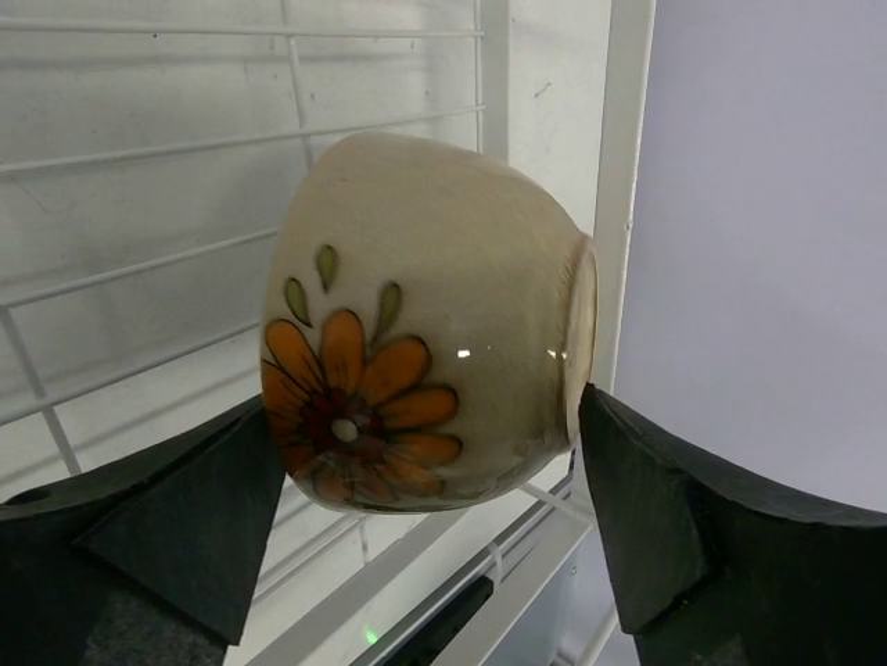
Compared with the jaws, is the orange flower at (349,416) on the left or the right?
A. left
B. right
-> A. left
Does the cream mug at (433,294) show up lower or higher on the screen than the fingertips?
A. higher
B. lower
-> A. higher
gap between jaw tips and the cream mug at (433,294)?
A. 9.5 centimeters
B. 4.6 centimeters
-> B. 4.6 centimeters
